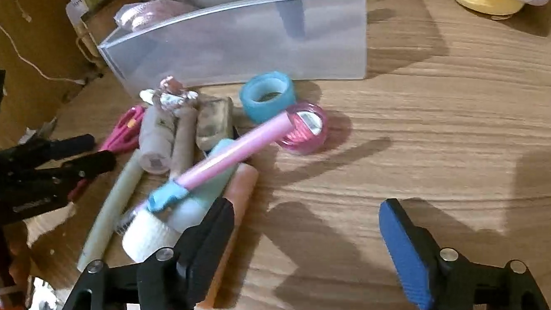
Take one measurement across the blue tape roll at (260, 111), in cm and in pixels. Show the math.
Actual size ≈ 3.8 cm
Opposite edges: (243, 108), (292, 81)
Apparent size = √((292 − 243)² + (108 − 81)²) = 56 px
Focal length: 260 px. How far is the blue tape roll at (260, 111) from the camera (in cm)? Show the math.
Distance from the camera = focal length × actual size ÷ apparent size = 260 × 3.8 ÷ 56 = 17.6 cm
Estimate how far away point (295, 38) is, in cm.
16.8
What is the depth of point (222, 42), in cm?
17.8
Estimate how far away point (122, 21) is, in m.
0.171
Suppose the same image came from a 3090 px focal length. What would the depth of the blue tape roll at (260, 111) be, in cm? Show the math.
Distance from the camera = focal length × actual size ÷ apparent size = 3090 × 3.8 ÷ 56 = 209.7 cm
